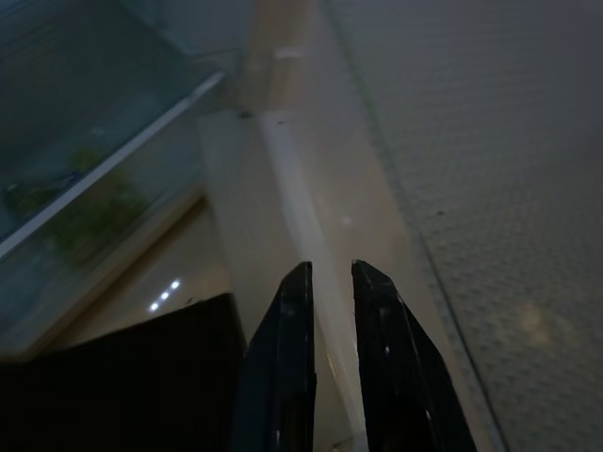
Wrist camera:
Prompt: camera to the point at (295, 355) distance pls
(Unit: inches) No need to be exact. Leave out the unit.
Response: 3

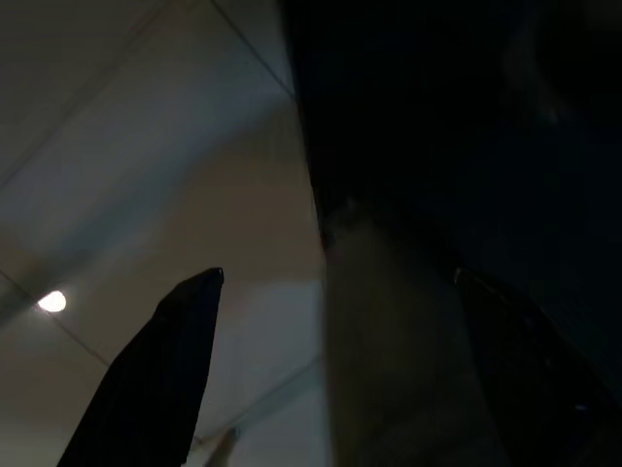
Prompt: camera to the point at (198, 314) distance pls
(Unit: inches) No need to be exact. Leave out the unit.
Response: 4

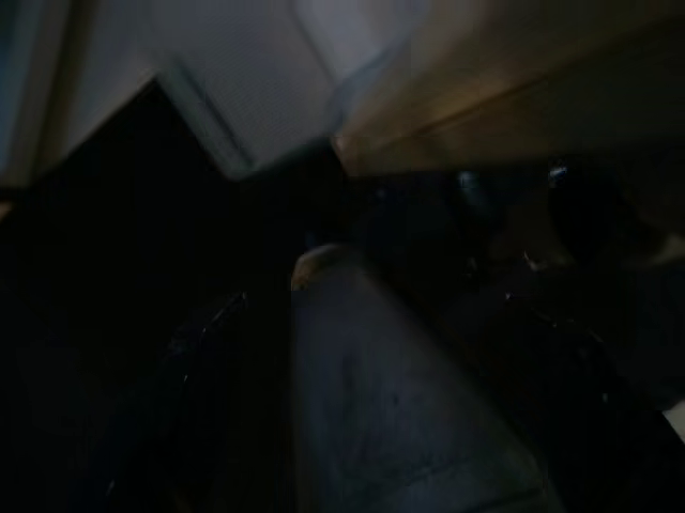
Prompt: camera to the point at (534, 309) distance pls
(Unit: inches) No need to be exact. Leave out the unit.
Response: 4

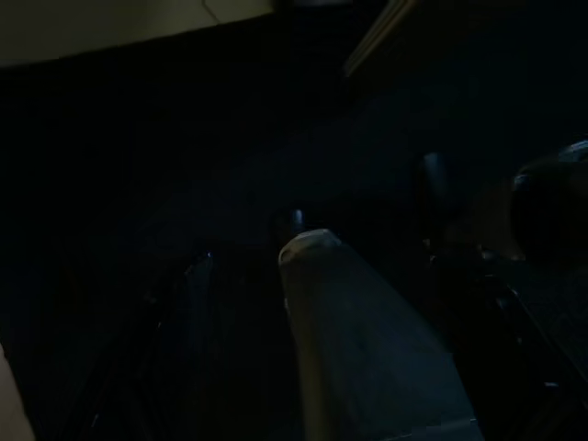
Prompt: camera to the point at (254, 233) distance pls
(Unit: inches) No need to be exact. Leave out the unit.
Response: 23

